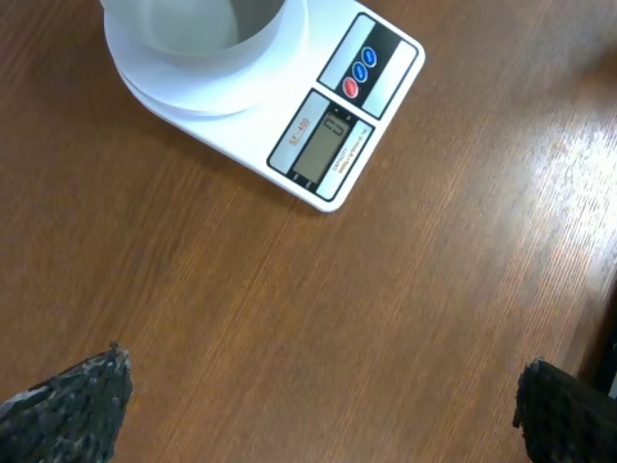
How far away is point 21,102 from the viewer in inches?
12.99

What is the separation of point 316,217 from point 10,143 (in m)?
0.238

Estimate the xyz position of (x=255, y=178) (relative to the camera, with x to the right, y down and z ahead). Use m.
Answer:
(-0.040, -0.040, 0.320)

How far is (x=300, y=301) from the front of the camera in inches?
12.06

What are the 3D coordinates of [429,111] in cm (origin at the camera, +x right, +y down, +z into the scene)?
(9.7, -9.6, 32.8)

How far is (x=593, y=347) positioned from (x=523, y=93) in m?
0.207

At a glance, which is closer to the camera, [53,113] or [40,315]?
[40,315]

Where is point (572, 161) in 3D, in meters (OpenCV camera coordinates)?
(0.212, -0.056, 0.322)

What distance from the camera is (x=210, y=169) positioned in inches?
12.64

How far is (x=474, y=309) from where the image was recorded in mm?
305

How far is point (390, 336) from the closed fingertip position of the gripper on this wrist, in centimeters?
21.9

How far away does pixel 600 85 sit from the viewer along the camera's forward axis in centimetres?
33.1

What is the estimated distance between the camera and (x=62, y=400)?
0.074m

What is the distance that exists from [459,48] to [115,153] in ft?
0.938

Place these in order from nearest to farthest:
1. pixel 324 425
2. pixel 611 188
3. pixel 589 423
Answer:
1. pixel 589 423
2. pixel 324 425
3. pixel 611 188

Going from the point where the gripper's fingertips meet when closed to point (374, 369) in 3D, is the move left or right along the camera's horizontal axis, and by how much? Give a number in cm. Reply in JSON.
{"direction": "right", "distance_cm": 4.4}

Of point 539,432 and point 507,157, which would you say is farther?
point 507,157

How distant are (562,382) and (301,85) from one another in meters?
0.270

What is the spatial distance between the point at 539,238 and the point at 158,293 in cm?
29.0

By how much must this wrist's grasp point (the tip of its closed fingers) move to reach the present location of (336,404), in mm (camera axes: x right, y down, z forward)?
(16, 89, 201)

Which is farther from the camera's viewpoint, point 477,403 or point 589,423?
point 477,403

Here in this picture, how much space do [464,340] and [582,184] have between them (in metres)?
0.158

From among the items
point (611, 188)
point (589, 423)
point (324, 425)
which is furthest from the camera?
point (611, 188)

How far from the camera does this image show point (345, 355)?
301 mm

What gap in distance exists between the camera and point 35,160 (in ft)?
1.059

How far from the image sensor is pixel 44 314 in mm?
306

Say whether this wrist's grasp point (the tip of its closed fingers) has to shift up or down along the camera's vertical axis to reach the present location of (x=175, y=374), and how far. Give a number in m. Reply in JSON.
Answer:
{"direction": "down", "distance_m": 0.067}
